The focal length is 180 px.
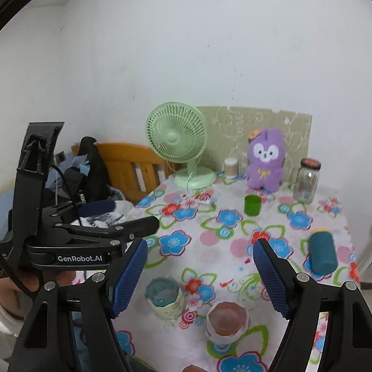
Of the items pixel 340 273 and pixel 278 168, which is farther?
pixel 278 168

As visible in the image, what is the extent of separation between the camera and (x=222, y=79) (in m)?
0.59

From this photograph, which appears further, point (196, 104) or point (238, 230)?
point (196, 104)

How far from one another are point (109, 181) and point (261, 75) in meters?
1.07

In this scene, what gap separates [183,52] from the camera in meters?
0.59

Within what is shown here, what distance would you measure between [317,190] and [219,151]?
0.44m

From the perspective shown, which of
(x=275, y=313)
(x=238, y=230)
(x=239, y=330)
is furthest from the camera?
(x=238, y=230)

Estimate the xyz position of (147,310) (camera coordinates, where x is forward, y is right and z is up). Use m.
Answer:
(0.290, -0.082, -0.244)

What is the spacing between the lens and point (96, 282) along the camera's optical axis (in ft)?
0.23

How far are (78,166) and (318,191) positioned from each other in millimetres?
1358

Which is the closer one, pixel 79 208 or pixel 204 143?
pixel 79 208

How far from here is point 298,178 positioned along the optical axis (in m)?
0.51

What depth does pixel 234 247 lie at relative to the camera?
0.41 meters

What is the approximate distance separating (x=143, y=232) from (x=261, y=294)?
28.6 cm

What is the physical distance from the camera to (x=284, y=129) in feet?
1.88

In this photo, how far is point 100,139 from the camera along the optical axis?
3.508ft

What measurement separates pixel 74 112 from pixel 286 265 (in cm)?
146.6

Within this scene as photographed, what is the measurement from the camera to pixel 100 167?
3.362 feet

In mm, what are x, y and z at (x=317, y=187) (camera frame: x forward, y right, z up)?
(587, 532, 0)

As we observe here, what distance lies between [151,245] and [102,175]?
77.4cm

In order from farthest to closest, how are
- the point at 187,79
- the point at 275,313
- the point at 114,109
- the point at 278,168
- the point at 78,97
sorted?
the point at 78,97 → the point at 114,109 → the point at 187,79 → the point at 278,168 → the point at 275,313

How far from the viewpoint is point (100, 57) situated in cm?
75.9

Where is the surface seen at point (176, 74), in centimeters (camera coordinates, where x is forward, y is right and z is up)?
(65.5, -5.0, 47.2)
